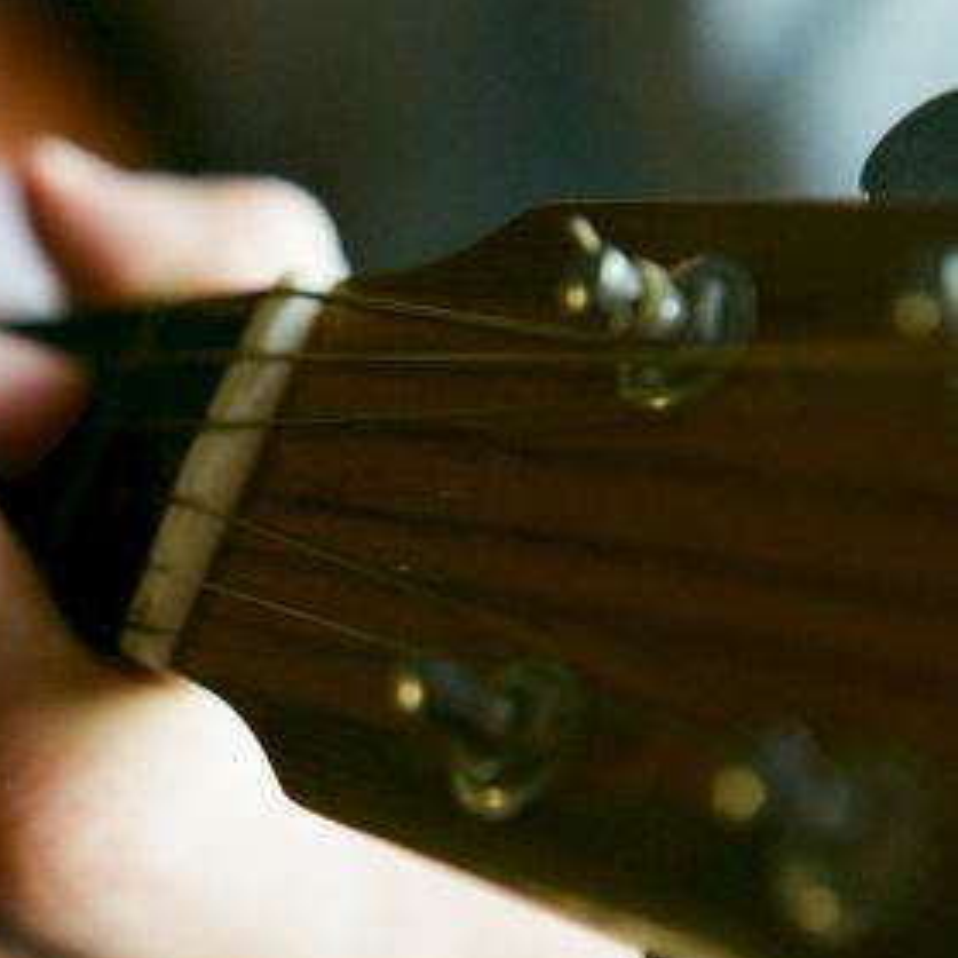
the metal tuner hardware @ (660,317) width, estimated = 1.5 cm
